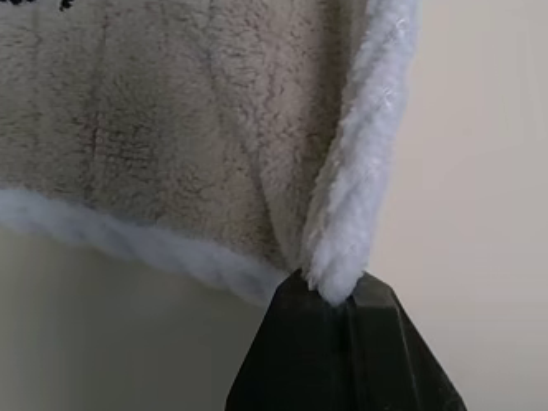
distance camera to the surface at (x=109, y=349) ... 14.3 cm
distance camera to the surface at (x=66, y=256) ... 13.7 cm
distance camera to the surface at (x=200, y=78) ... 12.5 cm
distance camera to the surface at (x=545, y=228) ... 14.2 cm
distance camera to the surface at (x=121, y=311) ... 14.2 cm
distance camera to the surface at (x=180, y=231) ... 12.7 cm
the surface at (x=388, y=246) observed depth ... 14.2 cm
